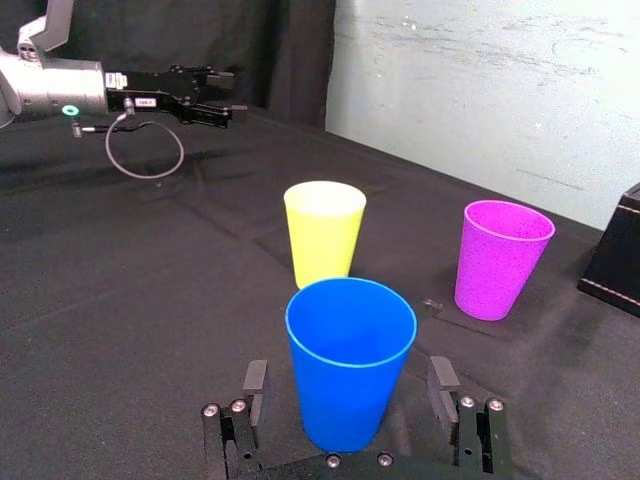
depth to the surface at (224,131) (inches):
28.4
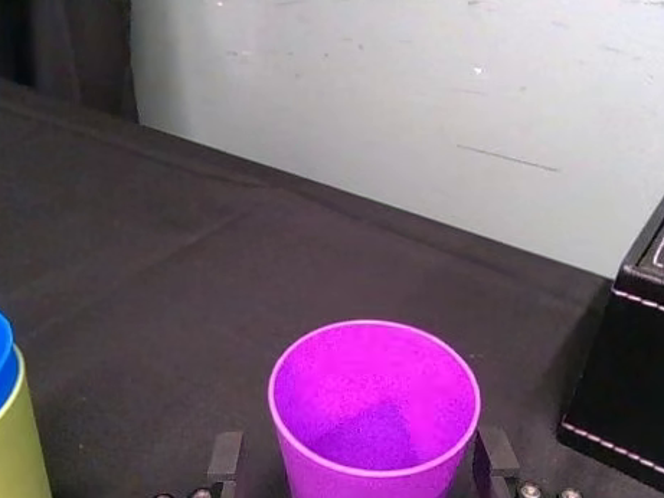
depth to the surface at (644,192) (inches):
22.4
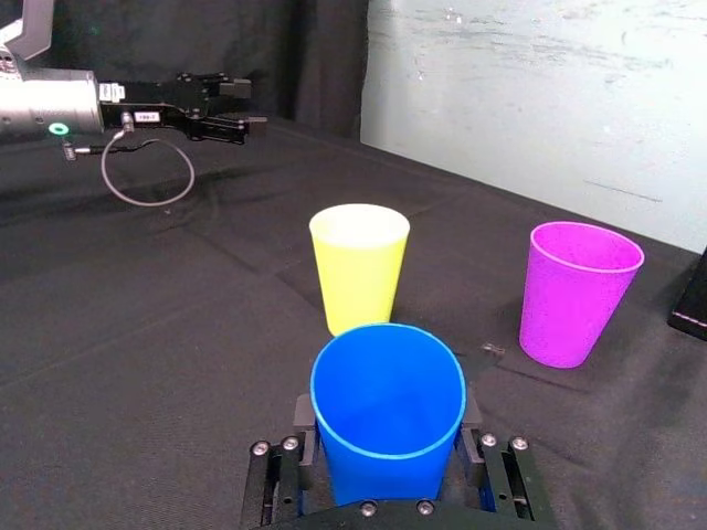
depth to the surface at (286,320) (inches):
12.8
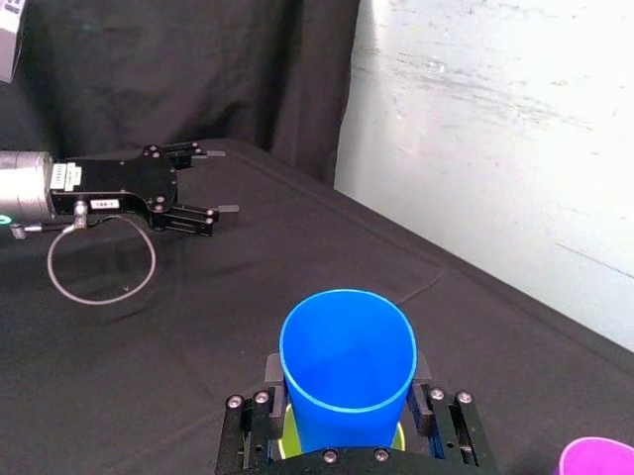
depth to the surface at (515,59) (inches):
24.6
